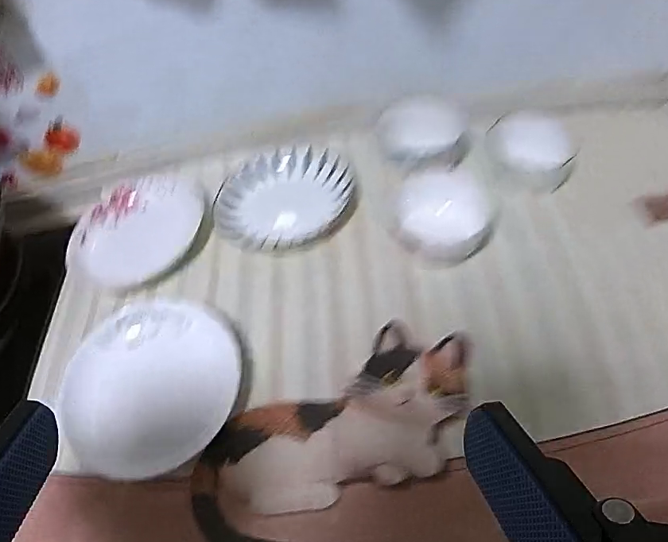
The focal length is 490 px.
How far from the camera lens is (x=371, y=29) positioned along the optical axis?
0.57 m

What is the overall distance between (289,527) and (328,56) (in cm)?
54.3

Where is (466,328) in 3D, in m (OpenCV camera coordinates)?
(0.133, 0.057, 0.476)

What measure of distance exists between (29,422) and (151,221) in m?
0.60

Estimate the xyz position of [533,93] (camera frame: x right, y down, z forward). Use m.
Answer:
(0.299, -0.253, 0.646)

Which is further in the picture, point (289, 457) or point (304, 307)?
point (304, 307)

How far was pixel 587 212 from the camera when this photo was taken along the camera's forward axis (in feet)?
1.78

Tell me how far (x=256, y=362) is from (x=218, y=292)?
0.11m

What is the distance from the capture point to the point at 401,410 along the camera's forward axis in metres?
0.43

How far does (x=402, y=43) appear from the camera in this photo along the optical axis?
0.59 meters

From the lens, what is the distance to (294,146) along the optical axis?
684mm

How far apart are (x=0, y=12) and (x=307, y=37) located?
1.303 feet

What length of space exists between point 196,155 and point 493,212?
16.69 inches

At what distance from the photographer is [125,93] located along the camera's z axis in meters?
0.60

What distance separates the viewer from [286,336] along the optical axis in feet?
1.65

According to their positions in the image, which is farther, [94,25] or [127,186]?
[127,186]

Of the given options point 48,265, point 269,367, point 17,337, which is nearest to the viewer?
point 269,367

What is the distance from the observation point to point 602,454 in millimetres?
374

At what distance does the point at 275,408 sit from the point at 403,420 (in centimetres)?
12.1

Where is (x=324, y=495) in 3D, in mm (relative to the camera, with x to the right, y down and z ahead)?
(-3, 193, 395)

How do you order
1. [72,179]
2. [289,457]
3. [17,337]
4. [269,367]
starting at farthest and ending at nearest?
[72,179] → [17,337] → [269,367] → [289,457]

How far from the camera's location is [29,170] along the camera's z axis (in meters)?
0.68
